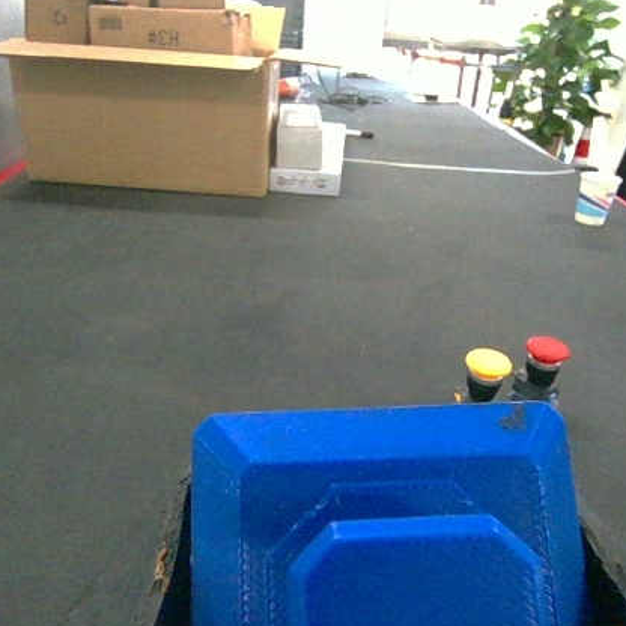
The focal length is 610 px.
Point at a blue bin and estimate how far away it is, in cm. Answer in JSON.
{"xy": [376, 545], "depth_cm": 6.2}
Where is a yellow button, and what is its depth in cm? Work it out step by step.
Location: (489, 364)
Endpoints: (467, 364), (510, 364)
Apparent span = 510 - 467 = 43 px
True span ≈ 3.9 cm
Distance = focal length * true span / apparent span = 610 * 3.9 / 43 = 55.3 cm
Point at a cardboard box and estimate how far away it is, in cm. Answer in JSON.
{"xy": [145, 27], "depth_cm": 105.8}
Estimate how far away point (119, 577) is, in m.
0.068
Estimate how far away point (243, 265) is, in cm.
88.4
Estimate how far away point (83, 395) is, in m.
0.589
